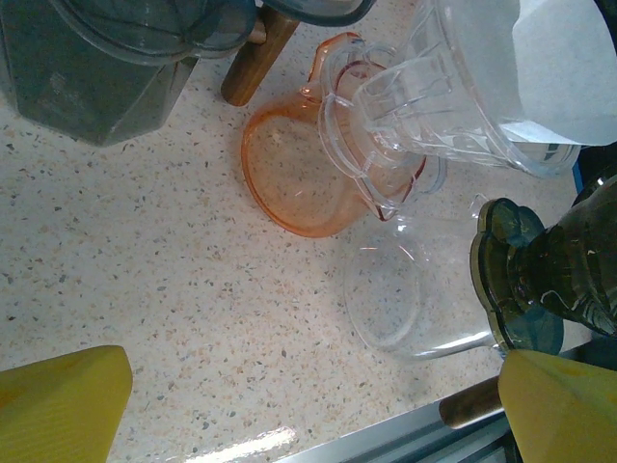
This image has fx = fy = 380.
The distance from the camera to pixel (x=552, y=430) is 7.4 cm.
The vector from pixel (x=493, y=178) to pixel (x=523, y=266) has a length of 29.0 cm.
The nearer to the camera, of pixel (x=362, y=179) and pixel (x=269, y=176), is pixel (x=362, y=179).
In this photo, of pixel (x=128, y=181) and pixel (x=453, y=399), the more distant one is pixel (x=453, y=399).
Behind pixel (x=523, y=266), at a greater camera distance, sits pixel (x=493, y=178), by 25.5 cm.
